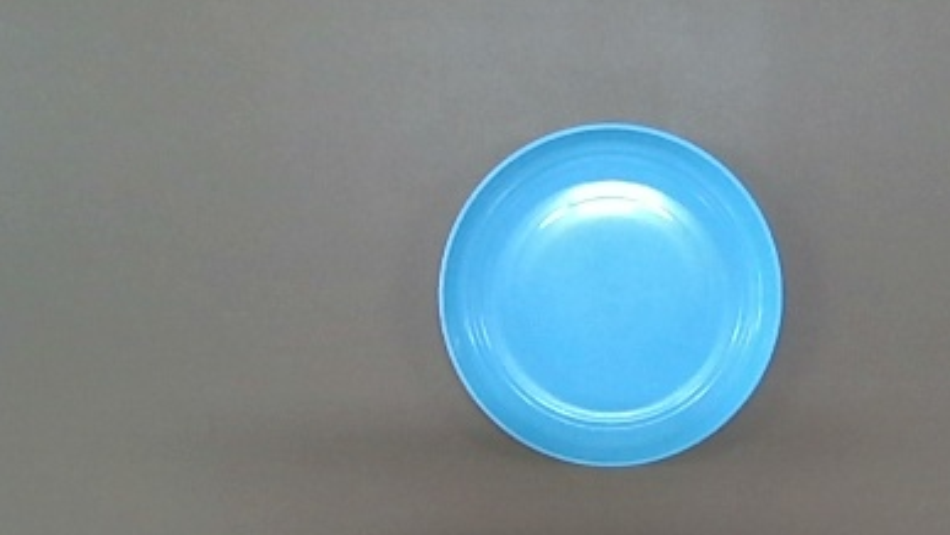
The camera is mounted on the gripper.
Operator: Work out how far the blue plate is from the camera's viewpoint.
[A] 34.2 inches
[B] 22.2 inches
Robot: B
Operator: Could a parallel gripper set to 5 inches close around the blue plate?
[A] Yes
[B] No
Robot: B
